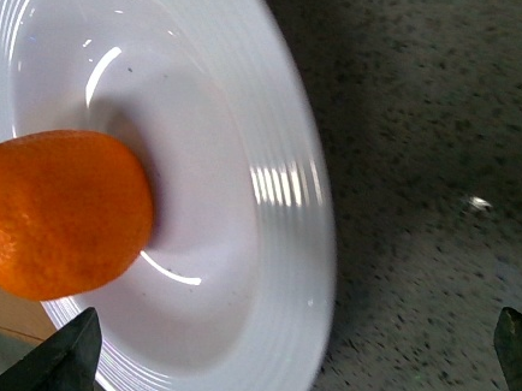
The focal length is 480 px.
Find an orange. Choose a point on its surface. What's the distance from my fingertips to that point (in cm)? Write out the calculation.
Where the fingertips would meet: pixel (286, 320), depth ≈ 10.0 cm
Orange: pixel (57, 209), depth ≈ 17.1 cm
Ahead = object depth - fingertip depth = 17.1 - 10.0 = 7.1 cm
Right of the fingertips ≈ -7.6 cm
Down from the fingertips ≈ -2.4 cm
Total distance = √(ahead² + right² + down²) = √(7.1² + (-7.6)² + (-2.4)²) = 10.7 cm
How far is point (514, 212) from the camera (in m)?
0.117
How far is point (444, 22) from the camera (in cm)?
11.5
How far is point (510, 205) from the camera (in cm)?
11.7
